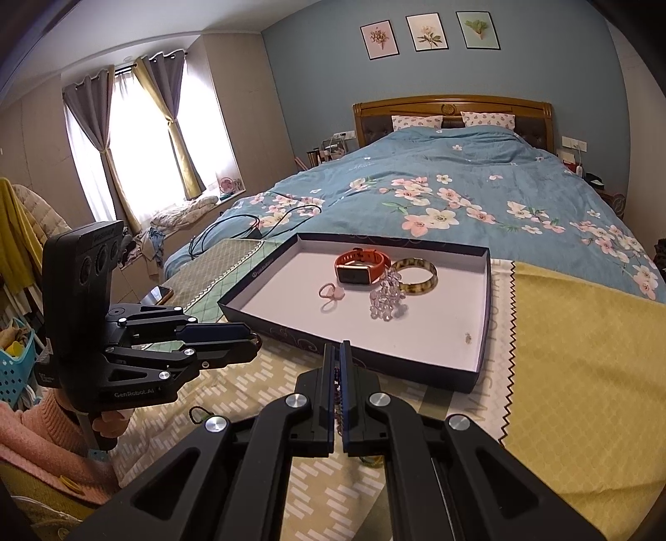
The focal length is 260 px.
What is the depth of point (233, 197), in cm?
232.0
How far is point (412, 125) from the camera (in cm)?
170.1
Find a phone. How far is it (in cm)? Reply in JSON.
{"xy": [160, 294], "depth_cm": 41.3}
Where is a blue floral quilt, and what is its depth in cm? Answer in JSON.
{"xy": [477, 184], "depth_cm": 78.8}
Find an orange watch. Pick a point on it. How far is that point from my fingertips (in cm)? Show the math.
Where the fingertips would meet: at (336, 358), depth ≈ 12.9 cm
Orange watch: at (348, 273), depth ≈ 31.6 cm
Forward = object depth - fingertip depth = 31.6 - 12.9 = 18.7 cm
Right of the fingertips ≈ 1.6 cm
Down from the fingertips ≈ -5.5 cm
Total distance = √(forward² + right² + down²) = √(18.7² + 1.6² + (-5.5)²) = 19.6 cm
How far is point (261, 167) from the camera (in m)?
2.47
